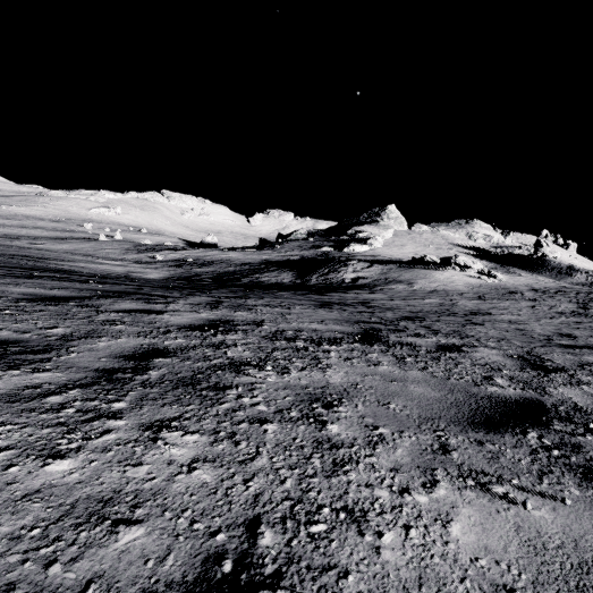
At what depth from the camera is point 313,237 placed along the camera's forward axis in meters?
71.7

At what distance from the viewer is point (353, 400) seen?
2430 millimetres

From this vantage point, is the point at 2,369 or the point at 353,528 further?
the point at 2,369

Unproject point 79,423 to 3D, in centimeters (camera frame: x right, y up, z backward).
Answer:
(-98, -57, -166)

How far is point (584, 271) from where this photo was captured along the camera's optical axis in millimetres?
47919

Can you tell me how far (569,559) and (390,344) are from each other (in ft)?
11.7

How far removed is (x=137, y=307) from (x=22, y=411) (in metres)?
3.30

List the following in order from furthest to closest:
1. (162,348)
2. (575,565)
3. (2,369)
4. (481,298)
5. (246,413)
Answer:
(481,298), (162,348), (2,369), (246,413), (575,565)

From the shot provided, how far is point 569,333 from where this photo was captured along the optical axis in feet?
31.6

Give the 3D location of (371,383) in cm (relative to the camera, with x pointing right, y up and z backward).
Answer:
(59, -68, -287)

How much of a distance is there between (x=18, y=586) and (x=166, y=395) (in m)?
1.22

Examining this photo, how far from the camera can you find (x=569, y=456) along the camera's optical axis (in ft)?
6.66

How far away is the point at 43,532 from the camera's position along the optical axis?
105 cm

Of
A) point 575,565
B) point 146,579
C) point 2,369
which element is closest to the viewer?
point 146,579

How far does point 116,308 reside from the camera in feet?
15.0

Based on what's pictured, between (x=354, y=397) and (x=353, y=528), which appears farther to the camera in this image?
(x=354, y=397)

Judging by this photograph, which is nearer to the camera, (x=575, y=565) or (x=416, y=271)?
(x=575, y=565)

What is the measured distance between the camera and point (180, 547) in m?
1.07

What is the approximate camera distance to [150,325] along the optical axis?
12.7 feet

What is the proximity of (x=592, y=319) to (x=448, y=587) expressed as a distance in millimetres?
18091

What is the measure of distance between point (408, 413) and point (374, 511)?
109 cm

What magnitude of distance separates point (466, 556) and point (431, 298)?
1752 cm

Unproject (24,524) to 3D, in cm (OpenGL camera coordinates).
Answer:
(-78, -66, -107)
